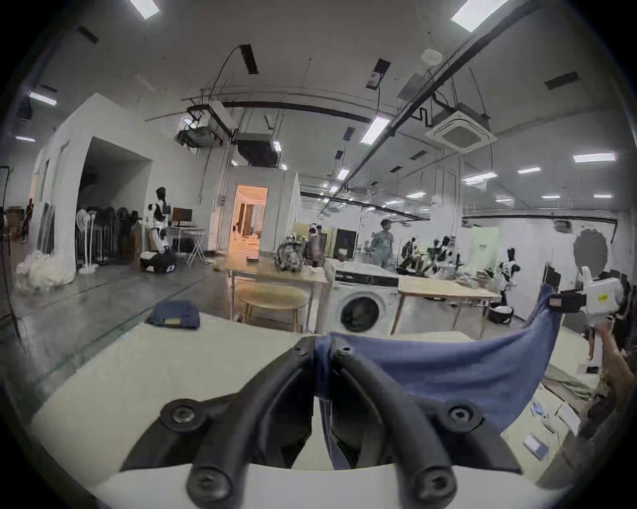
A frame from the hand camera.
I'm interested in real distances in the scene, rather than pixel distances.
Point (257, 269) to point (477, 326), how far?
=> 373 centimetres
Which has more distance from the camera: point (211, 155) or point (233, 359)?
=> point (211, 155)
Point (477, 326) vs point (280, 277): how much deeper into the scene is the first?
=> 101 centimetres
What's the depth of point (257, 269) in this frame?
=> 153 centimetres
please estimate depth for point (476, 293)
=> 176 centimetres
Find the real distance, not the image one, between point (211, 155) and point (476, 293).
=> 734 centimetres
